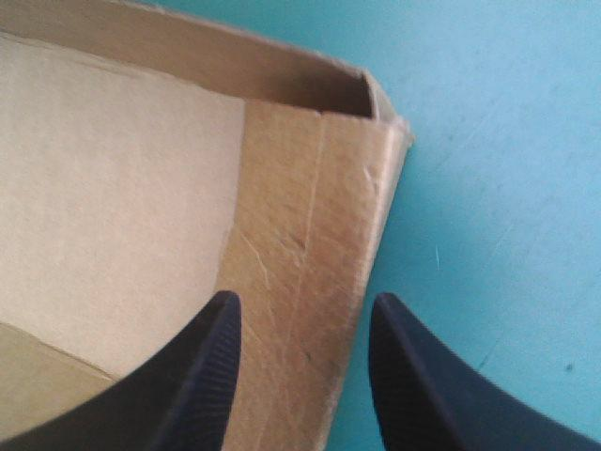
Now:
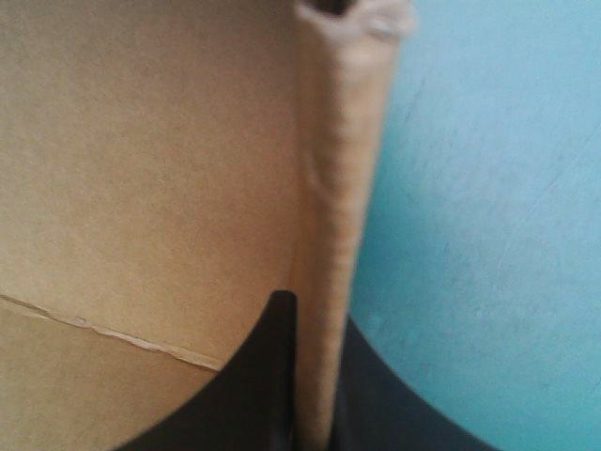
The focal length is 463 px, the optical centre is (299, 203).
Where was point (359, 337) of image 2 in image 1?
on the gripper
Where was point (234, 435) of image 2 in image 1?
on the gripper
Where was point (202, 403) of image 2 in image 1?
on the gripper
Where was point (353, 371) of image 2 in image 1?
on the gripper
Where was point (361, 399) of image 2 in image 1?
on the gripper
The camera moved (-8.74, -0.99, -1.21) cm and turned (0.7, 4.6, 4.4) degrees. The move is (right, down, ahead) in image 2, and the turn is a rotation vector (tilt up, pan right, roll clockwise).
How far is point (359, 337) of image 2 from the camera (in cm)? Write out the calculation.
In image 1: it moves with the camera, so can't triangulate
Depth ≈ 9.5 cm
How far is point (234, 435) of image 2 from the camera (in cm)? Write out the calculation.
In image 1: it moves with the camera, so can't triangulate
Depth ≈ 6.2 cm
